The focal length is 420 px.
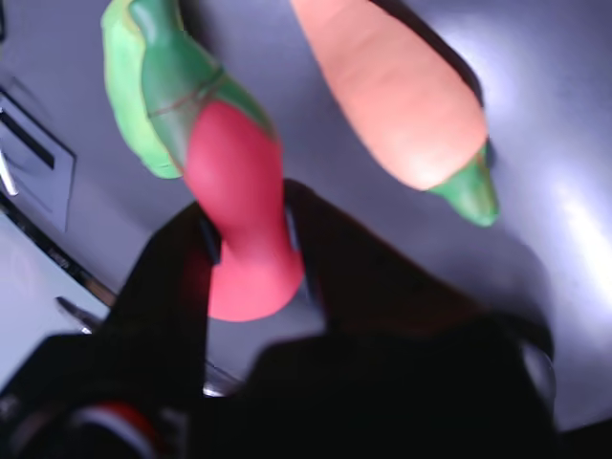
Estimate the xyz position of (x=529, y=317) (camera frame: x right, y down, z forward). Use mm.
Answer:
(162, 60, 244)

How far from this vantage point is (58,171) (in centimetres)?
33.1

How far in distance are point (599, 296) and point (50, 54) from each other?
423 millimetres

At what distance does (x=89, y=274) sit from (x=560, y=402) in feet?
1.849

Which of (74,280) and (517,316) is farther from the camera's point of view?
(74,280)

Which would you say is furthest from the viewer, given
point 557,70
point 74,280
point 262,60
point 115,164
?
point 74,280

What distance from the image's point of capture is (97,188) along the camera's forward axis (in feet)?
1.083

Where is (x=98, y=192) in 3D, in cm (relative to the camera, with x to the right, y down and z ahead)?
(-17.6, -3.5, 33.3)

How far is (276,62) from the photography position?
0.620 feet

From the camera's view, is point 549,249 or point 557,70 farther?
point 549,249

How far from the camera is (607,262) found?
18.7 centimetres

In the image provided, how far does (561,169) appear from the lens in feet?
0.545

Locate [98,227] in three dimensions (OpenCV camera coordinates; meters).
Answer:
(-0.198, -0.005, 0.377)

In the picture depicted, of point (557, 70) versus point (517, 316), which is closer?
point (557, 70)

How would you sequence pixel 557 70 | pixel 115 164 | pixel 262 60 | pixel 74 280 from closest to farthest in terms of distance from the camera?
pixel 557 70
pixel 262 60
pixel 115 164
pixel 74 280

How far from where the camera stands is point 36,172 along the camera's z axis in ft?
1.146

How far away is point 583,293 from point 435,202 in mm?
126

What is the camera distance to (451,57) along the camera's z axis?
155 millimetres

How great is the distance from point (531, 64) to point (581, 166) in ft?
0.196

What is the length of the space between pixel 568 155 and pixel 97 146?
12.48 inches

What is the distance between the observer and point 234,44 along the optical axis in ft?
0.621

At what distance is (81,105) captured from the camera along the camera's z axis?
0.857ft

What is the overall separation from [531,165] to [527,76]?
4.7 cm
